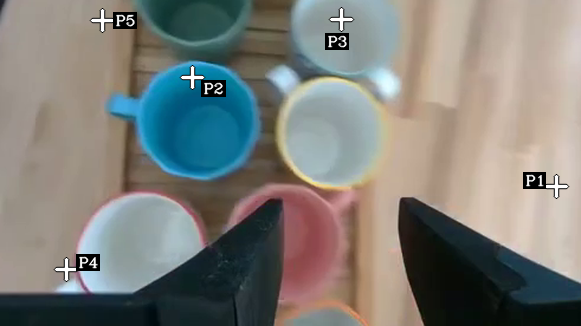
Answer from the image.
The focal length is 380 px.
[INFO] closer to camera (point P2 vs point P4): point P2
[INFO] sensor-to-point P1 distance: 43.6cm
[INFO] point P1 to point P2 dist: 42.5cm
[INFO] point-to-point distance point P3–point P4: 33.5cm
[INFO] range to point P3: 33.0cm
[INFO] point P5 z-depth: 37.8cm
